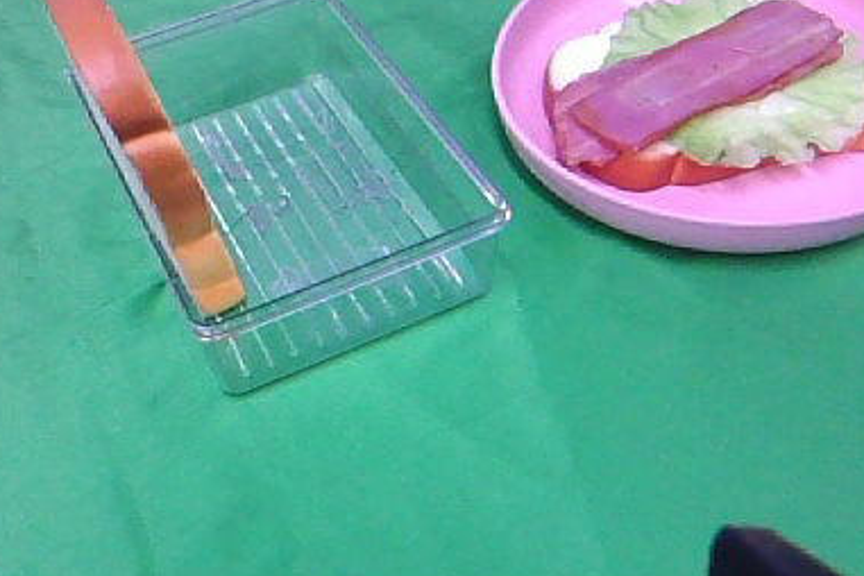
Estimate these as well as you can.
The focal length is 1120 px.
Estimate depth: the lettuce at 812,116. [metres] No need to be exact. 0.49 m
Estimate depth: the bacon at 636,100. [metres] No need to be exact. 0.49 m
Estimate depth: the plate. [metres] No need to be exact. 0.48 m
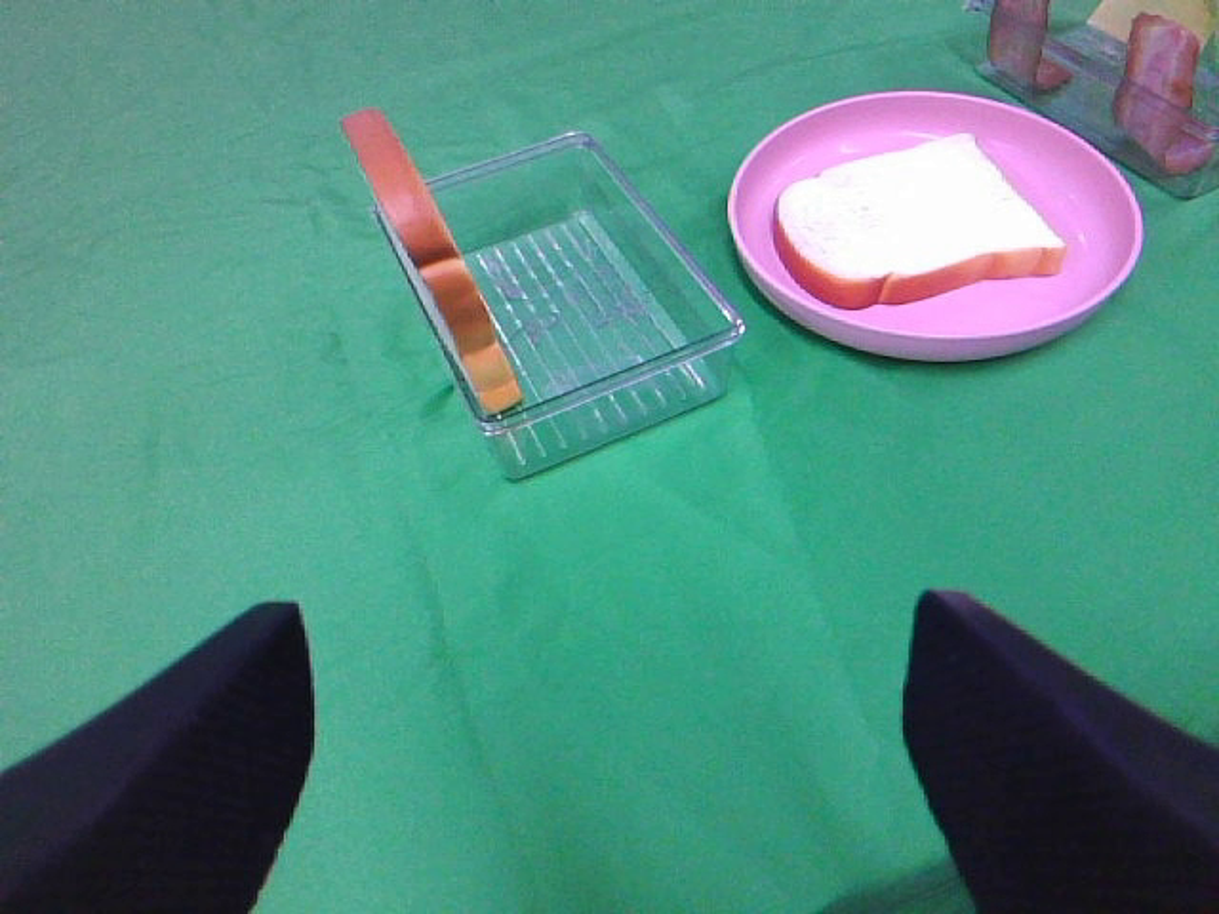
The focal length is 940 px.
Estimate depth: the bacon at 1153,99. [metres] No need to be exact. 0.52 m
Estimate depth: the plate. [metres] No need to be exact. 0.49 m
Estimate depth: the bread slice at 924,219. [metres] No need to be exact. 0.51 m
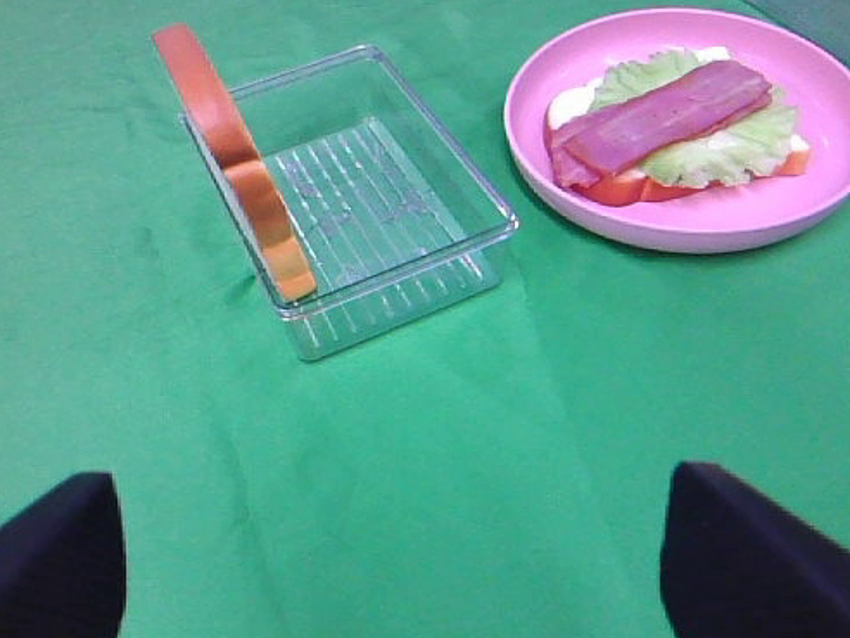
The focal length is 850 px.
Estimate depth: the plate. [metres] No need to be exact. 0.48 m
Estimate depth: the bacon at 607,140. [metres] No need to be exact. 0.49 m
Estimate depth: the lettuce at 745,151. [metres] No need to be exact. 0.49 m
